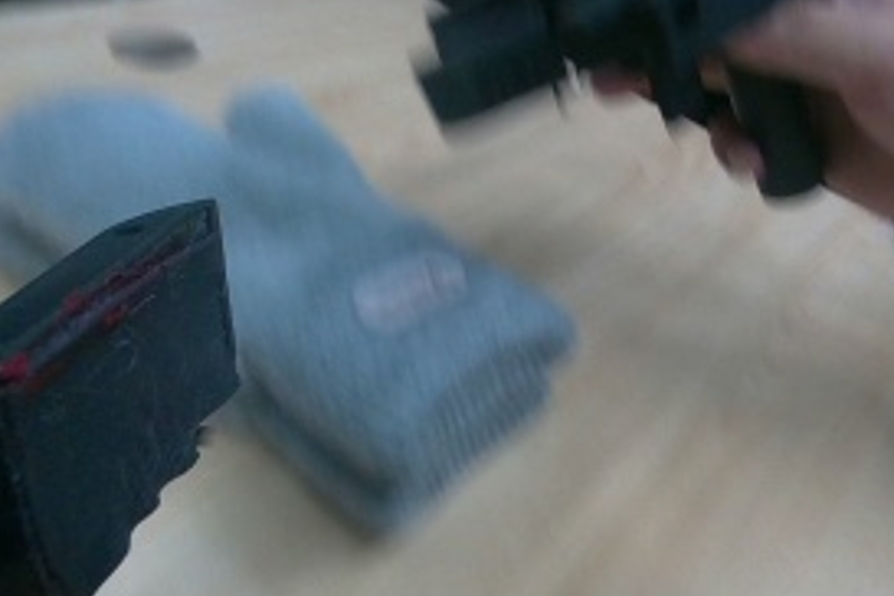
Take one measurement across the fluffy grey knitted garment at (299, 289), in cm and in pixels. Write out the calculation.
Physical size: about 20.0 cm
Edges: (38, 102), (501, 434)
Size in the image = sqrt((501 - 38)^2 + (434 - 102)^2) = 570 px
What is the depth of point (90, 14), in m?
0.459
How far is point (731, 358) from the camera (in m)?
0.311
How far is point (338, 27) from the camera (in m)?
0.526
